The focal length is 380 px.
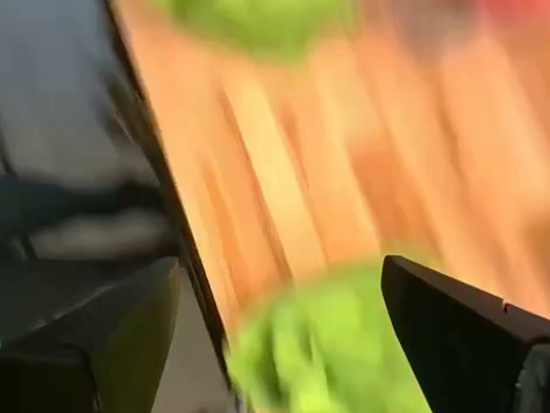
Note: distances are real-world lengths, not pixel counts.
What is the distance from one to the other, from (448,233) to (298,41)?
8.46 inches

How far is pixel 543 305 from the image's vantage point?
291 mm

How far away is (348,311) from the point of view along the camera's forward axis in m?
0.326

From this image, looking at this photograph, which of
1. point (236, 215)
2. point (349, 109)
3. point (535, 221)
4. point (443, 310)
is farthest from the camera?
point (236, 215)

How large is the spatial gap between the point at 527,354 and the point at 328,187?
0.964 ft

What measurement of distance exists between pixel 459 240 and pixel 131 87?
0.383 m

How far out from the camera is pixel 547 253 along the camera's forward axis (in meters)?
0.290

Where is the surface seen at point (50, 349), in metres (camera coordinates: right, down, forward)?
(-0.035, 0.022, 0.055)

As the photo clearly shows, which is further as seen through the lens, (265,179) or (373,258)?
(265,179)

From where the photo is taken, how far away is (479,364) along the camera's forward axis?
7.1cm

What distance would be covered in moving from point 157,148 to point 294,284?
219 mm

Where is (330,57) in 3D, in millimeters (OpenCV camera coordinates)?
(50, -136, 348)

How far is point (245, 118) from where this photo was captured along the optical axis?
38.2 cm

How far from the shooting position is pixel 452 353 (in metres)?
0.078

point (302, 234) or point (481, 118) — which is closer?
point (481, 118)

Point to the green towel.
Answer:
(319, 340)

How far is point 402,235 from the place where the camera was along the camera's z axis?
0.328m

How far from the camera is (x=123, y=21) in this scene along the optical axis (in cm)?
44.6
